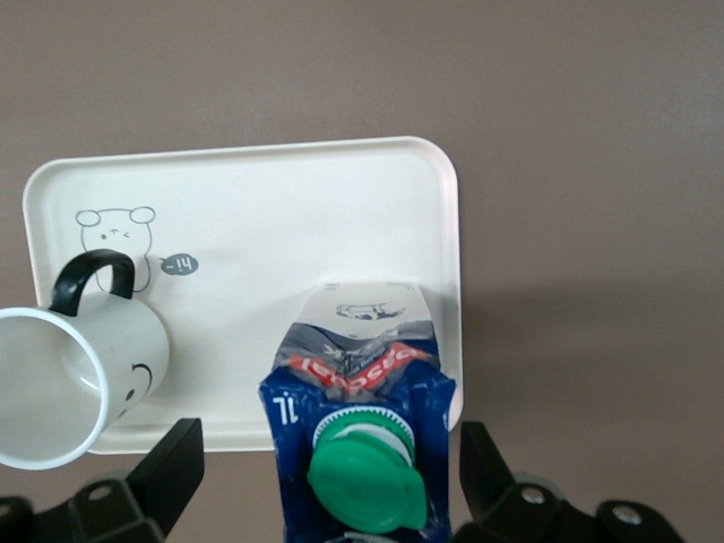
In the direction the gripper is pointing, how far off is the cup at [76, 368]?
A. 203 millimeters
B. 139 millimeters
B
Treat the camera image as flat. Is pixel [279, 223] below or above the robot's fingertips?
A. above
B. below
A
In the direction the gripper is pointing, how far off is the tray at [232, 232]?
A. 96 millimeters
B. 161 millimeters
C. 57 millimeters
B
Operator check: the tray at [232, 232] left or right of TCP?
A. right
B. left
B
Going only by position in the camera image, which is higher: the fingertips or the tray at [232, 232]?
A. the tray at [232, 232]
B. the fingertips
A
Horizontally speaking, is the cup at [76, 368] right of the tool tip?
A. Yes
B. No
B
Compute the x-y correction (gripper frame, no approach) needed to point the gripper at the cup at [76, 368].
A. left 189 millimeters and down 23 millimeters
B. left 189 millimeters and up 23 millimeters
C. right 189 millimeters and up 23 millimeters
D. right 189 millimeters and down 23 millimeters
A
